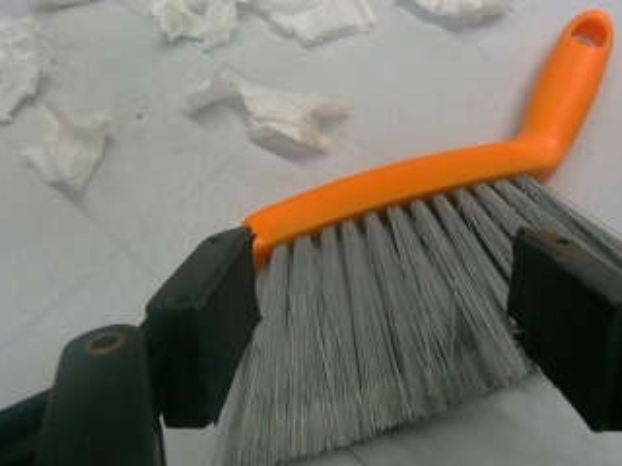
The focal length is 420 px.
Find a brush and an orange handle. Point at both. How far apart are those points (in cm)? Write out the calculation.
Brush: pixel (383, 344), depth ≈ 12.0 cm
Orange handle: pixel (411, 179), depth ≈ 14.3 cm
Difference across the image ≈ 5.1 cm
Depth difference = 14.3 − 12.0 = 2.3 cm
Total distance = √(difference across the image² + depth difference²) = √(5.1² + 2.3²) = 5.6 cm
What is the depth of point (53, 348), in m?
0.132
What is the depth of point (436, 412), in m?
0.114
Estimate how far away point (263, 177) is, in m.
0.167
